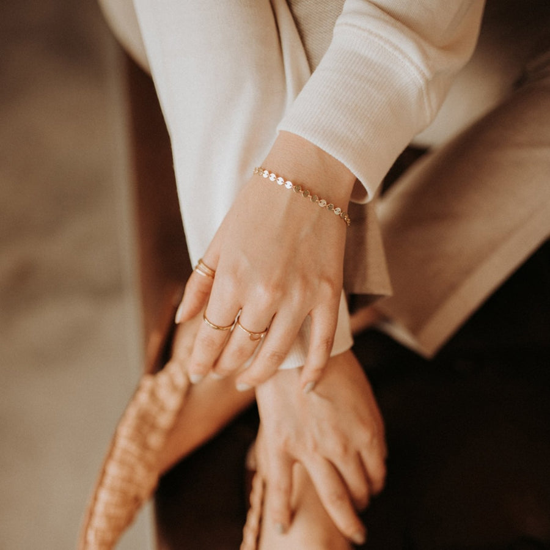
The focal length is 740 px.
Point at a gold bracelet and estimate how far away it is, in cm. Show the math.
Position in the image: (303, 193)
Opposite edges: (254, 168), (351, 220)
Span in the image = sqrt((351 - 254)^2 + (220 - 168)^2) = 110 px
Real span ≈ 6.2 cm
Distance from the camera = focal length * real span / span in the image = 740 * 6.2 / 110 = 41.7 cm
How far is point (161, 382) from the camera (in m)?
0.498
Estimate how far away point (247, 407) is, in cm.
53.0
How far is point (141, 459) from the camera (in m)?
0.473
